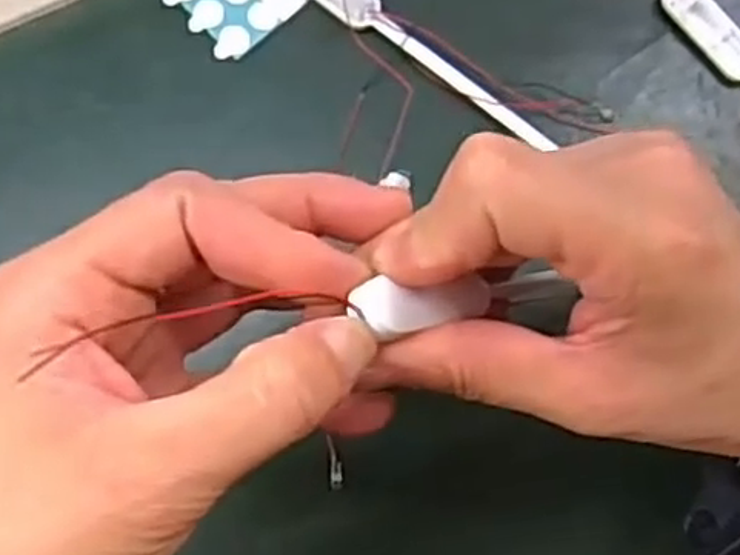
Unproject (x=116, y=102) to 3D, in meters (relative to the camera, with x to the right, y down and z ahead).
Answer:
(-0.087, -0.061, 0.356)

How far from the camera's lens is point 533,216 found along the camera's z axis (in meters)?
0.196

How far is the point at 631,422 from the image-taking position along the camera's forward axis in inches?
9.03

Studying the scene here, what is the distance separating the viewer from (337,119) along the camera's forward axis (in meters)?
0.353

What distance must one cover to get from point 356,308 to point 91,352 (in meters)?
0.057

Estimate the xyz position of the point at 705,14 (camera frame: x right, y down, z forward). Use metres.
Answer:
(0.122, -0.096, 0.350)

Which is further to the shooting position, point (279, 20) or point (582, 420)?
point (279, 20)

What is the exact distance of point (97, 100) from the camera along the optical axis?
356 mm

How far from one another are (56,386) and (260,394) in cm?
4.3

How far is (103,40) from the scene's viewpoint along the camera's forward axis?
0.359 metres

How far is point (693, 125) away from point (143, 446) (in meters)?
0.238

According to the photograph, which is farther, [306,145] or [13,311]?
[306,145]

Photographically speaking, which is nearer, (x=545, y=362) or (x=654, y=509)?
(x=545, y=362)

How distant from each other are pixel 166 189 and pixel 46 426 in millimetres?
56

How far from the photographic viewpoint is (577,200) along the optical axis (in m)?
0.199

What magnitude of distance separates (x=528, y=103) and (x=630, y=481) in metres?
0.139

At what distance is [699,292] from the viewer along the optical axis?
0.208 meters

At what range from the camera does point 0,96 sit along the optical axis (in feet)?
1.159

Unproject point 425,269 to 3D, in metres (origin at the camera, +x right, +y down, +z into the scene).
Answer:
(0.012, -0.002, 0.216)

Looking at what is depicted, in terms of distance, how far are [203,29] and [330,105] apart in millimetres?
51

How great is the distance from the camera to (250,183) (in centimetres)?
23.9
